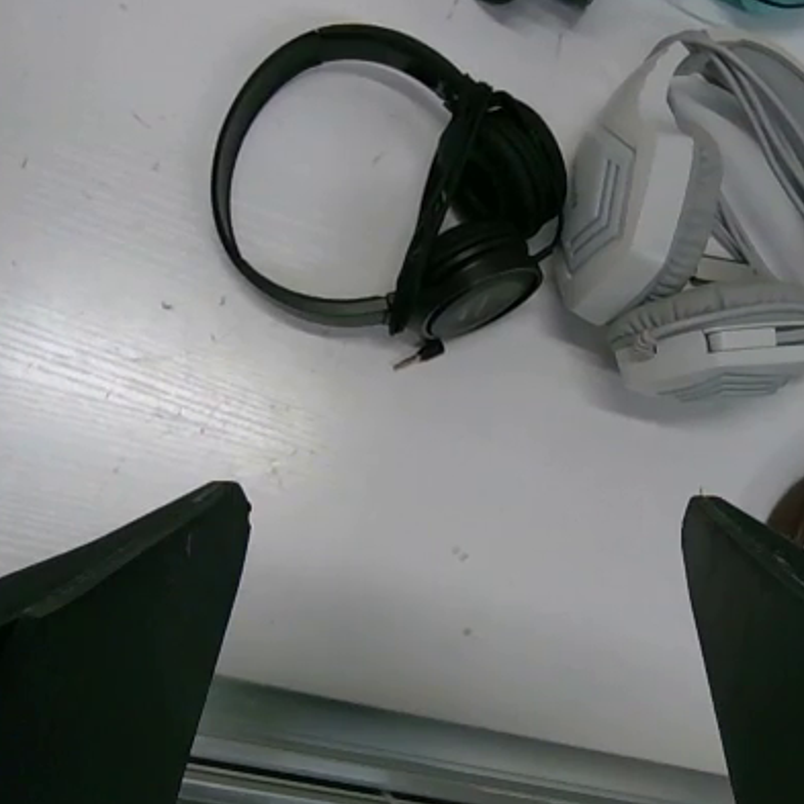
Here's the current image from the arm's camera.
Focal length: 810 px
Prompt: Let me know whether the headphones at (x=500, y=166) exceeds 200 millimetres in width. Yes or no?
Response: no

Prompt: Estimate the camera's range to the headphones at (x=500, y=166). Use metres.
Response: That's 0.381 metres.

